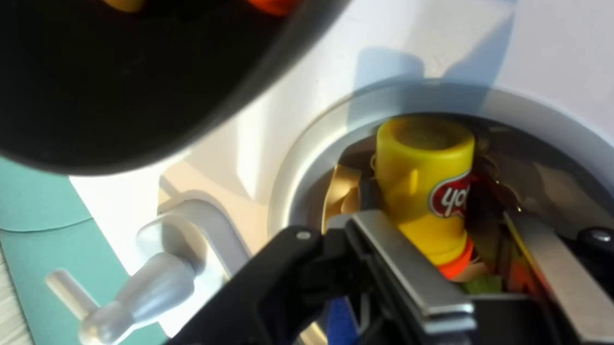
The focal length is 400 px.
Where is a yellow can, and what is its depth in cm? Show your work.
Position in the image: (425, 144)
Opposite edges: (379, 186), (467, 194)
Span in pixels = √((467 - 379)² + (194 - 186)²) = 88 px
Actual span ≈ 3.2 cm
Depth = focal length · actual span / span in pixels = 400 · 3.2 / 88 = 14.5 cm
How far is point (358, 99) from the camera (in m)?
0.152
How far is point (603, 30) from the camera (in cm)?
11.6
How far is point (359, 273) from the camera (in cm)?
10.2
